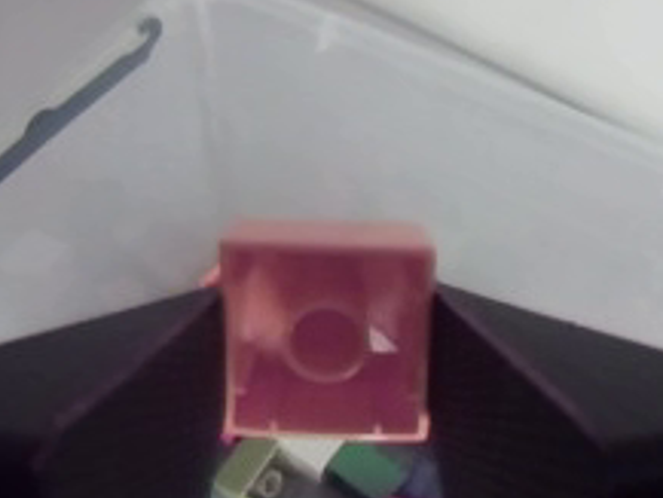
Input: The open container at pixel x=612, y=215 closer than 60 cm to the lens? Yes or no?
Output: yes
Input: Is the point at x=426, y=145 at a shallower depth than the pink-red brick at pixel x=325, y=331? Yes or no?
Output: no
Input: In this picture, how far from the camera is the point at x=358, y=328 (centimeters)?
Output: approximately 10.2 cm
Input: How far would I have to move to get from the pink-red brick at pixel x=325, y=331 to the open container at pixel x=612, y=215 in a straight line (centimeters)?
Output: approximately 17.7 cm
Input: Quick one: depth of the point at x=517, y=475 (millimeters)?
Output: approximately 63 mm
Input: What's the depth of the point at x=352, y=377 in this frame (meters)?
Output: approximately 0.104 m
